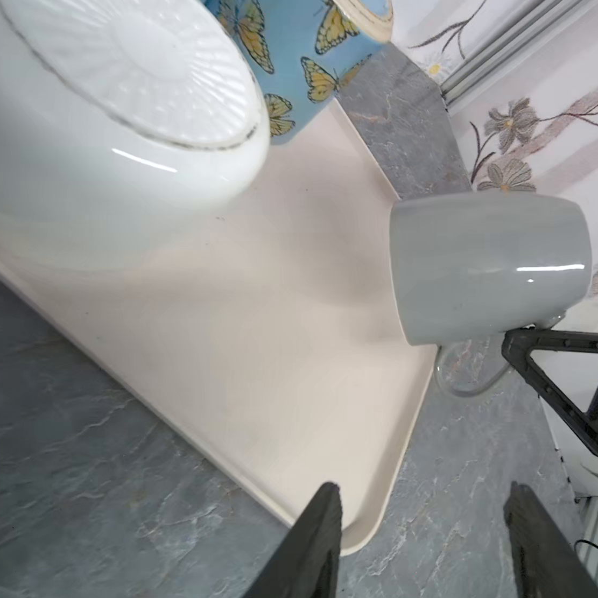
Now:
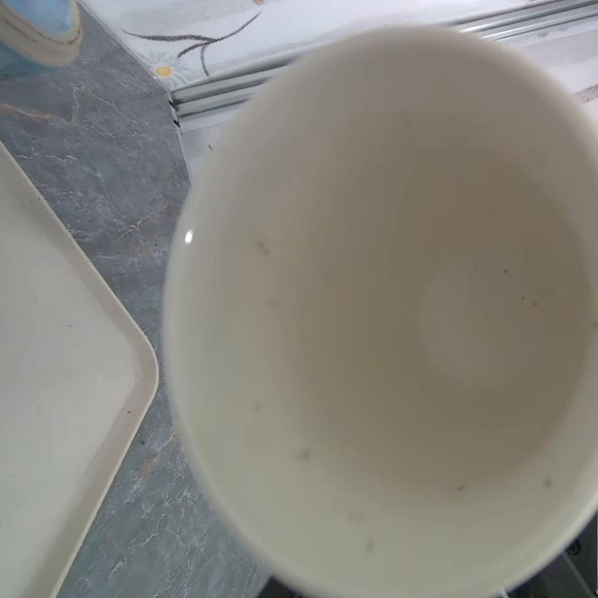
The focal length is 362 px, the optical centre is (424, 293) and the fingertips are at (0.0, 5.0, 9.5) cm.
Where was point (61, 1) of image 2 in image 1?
out of view
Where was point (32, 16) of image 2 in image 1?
[371, 5]
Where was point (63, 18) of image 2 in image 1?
[384, 3]
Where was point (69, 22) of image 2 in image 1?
[387, 6]
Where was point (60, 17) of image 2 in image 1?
[383, 2]
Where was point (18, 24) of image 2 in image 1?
[365, 12]
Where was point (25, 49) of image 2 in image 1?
[370, 31]
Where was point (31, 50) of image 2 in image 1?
[372, 31]
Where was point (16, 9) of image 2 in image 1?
[364, 2]
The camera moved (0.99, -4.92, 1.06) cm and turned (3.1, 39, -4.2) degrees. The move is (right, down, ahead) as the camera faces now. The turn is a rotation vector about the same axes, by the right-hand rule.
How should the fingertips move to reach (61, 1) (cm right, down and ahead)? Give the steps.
Same point in image 1: out of view, so can't triangulate
Depth by eye ≈ 16.2 cm
Right of the camera ≈ -16.3 cm
Down from the camera ≈ -12.3 cm
From the fingertips = (right, down, depth) - fingertips = (-16.3, -12.3, 16.2) - (0.0, 5.0, 9.5) = (-16.3, -17.3, 6.7) cm
Between the fingers? no
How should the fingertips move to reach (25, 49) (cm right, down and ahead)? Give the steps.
Same point in image 1: (370, 31)
Lens distortion: small
Corrected for the turn = (370, 31) rotated by (-3.1, -39, 4.2) degrees = (75, -55)
Shift in y = -55 - 49 = -104 px
Pixels from centre = -55 - 293 = -348 px
Depth = (focal length × move down - pixels from centre × move ahead) / shift = (362 × (-4.92) - (-348) × 1.06) / (-104) = (-1781.04 - (-368.88)) / (-104) = -1412.16 / (-104) = 13.6 cm
Right of the camera ≈ -15.1 cm
Down from the camera ≈ -8.6 cm
From the fingertips = (right, down, depth) - fingertips = (-15.1, -8.6, 13.6) - (0.0, 5.0, 9.5) = (-15.1, -13.6, 4.1) cm
Between the fingers? no
